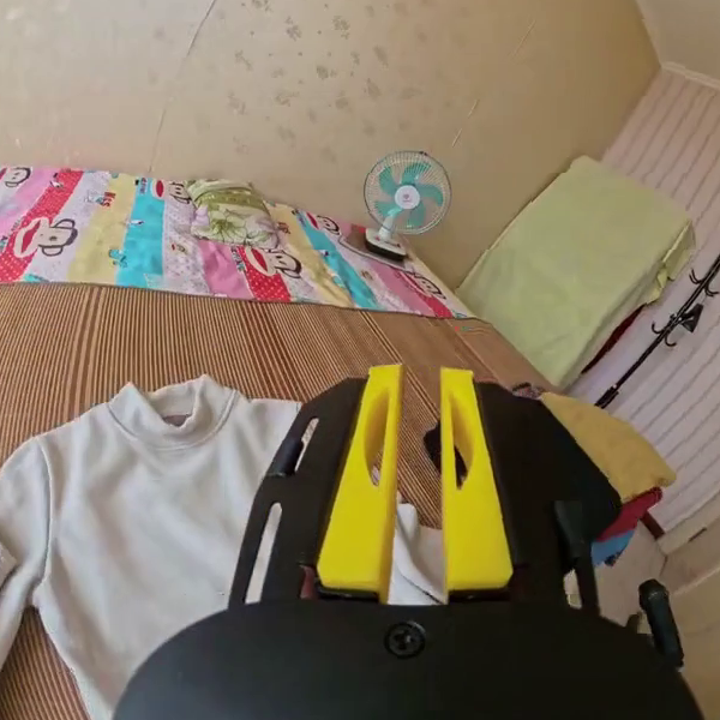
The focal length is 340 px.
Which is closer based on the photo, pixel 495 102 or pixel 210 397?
pixel 210 397

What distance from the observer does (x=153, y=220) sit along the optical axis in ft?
3.265

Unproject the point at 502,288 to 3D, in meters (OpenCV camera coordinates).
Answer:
(1.007, -0.525, 2.254)

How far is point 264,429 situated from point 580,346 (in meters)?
2.080

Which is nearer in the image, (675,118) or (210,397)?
(210,397)

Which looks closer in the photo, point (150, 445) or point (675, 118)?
point (150, 445)

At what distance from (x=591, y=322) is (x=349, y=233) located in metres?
1.586

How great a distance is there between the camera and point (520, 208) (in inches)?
85.94

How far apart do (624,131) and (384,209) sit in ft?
7.923

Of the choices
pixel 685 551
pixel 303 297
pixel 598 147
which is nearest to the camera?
pixel 303 297

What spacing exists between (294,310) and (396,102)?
1.277 metres

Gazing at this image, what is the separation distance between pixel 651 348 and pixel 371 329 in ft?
6.880

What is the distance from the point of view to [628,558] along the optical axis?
1573 millimetres

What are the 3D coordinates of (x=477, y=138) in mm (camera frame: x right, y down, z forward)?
(640, -1332, 1690)

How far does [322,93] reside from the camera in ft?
4.156

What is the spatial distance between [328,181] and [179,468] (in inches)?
61.06

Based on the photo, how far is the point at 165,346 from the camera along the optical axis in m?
0.633

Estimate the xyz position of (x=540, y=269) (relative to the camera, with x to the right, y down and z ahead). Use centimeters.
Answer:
(122.2, -64.3, 206.2)

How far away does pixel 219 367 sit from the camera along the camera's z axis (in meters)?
0.659

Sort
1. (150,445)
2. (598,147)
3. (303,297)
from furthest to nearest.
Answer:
(598,147), (303,297), (150,445)

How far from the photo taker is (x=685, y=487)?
5.410ft

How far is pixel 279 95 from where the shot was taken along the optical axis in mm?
1208

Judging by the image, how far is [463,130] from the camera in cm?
162.5
